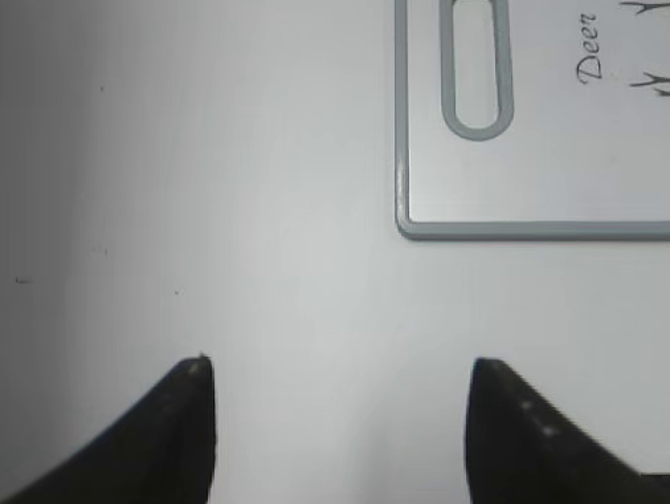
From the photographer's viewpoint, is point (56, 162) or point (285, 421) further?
point (56, 162)

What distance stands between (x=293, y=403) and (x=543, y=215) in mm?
171

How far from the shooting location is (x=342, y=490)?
34.1 centimetres

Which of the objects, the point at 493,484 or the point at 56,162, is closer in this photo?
the point at 493,484

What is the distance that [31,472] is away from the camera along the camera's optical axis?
1.175 feet

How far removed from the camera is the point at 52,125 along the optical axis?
0.406m

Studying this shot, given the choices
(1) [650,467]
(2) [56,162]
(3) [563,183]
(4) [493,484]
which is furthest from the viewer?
(2) [56,162]

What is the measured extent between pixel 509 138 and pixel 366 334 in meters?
0.138

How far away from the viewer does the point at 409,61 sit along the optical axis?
1.280 ft

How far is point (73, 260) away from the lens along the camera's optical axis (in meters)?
0.384

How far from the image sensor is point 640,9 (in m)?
0.379

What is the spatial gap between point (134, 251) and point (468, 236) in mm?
193

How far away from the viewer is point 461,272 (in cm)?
36.1

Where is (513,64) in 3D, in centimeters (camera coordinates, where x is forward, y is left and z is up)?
(38.1, -10.4, 11.0)

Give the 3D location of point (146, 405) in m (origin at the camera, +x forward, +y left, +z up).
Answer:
(0.098, 0.028, -0.023)

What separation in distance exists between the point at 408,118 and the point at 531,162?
0.074 metres

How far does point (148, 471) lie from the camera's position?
8.5cm

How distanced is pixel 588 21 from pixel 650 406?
21.7 centimetres

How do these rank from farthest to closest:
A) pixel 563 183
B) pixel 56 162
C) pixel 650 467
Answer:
pixel 56 162 > pixel 563 183 > pixel 650 467

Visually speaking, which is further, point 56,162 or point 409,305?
point 56,162

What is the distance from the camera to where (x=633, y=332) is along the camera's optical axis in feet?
1.131

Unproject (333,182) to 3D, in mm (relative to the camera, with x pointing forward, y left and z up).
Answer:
(380, 1, 41)

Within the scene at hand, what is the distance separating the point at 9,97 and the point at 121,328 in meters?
0.171
